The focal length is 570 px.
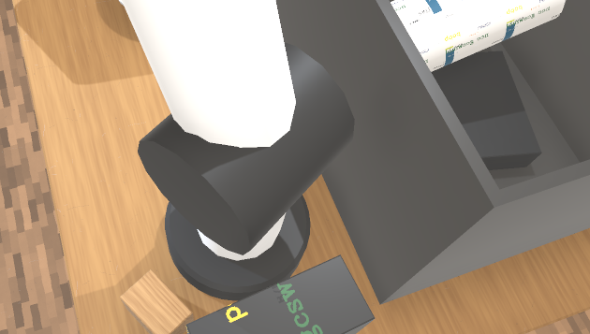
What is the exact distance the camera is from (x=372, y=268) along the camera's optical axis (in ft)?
1.60

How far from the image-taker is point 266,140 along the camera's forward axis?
31.3cm

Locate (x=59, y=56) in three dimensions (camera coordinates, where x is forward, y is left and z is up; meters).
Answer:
(0.563, 0.238, 0.112)

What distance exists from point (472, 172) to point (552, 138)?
33.0cm

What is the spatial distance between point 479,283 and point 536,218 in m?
0.15

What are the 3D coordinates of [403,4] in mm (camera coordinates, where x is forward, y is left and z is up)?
(465, -87, 131)

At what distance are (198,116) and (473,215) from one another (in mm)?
160

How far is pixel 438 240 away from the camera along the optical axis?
365mm

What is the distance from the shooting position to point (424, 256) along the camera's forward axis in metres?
0.39

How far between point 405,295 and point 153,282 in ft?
0.70

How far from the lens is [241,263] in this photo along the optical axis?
0.46 m

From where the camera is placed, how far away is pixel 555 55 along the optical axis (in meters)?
0.57

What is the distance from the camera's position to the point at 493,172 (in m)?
0.57

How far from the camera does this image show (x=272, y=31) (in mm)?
278

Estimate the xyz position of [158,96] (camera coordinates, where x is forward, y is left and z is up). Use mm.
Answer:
(558, 135, 70)

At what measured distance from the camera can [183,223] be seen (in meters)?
0.47
